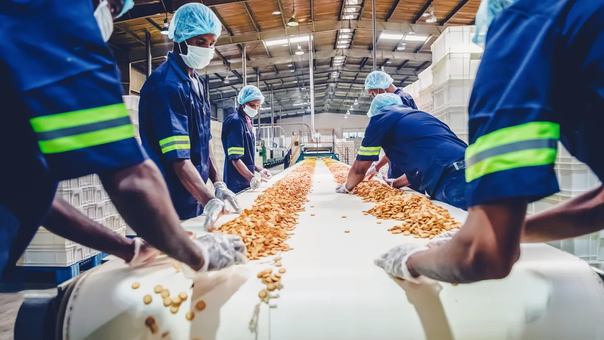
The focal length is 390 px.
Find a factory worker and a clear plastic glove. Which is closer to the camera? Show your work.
Factory worker: at (185, 117), depth: about 175.8 cm
Clear plastic glove: at (218, 252), depth: about 114.0 cm
Compare the depths: 114.0 < 175.8
Closer to the camera: clear plastic glove
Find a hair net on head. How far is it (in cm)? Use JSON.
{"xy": [383, 103], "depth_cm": 258.2}
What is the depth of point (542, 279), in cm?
112.0
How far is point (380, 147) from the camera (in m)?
2.380
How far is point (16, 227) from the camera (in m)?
0.966
